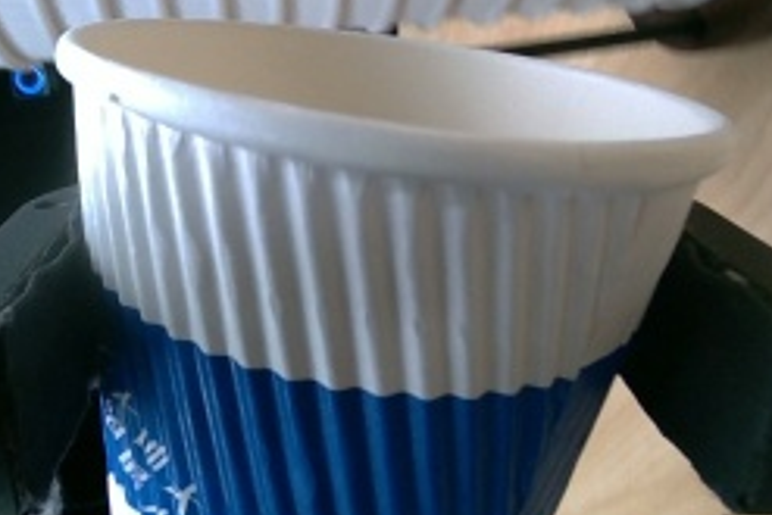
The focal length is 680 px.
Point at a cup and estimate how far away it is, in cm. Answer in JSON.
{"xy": [386, 213], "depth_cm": 5.4}
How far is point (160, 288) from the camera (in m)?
0.064
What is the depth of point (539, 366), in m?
0.063
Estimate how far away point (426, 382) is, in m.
0.060
